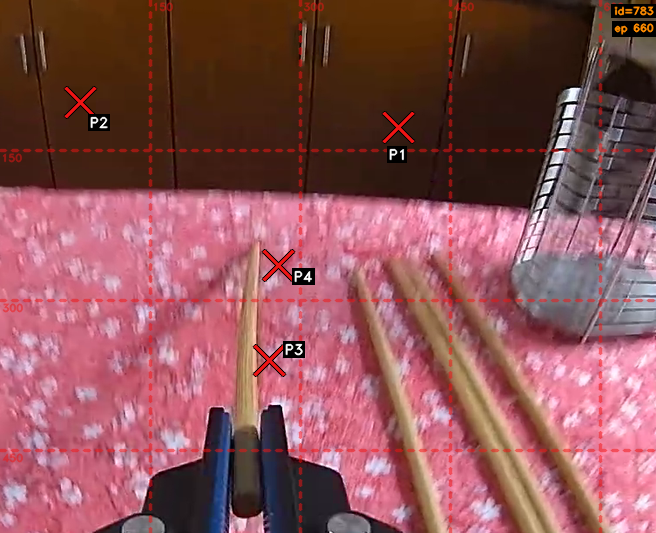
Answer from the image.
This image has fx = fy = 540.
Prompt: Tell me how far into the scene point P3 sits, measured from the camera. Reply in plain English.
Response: I'd estimate 0.269m.

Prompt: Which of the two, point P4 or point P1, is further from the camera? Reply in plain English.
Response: I'd go with point P1.

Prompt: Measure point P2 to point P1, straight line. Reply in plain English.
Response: It comes to 0.873m.

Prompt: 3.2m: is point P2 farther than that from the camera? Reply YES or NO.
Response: NO

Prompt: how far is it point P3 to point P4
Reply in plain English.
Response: Looks like 0.084m.

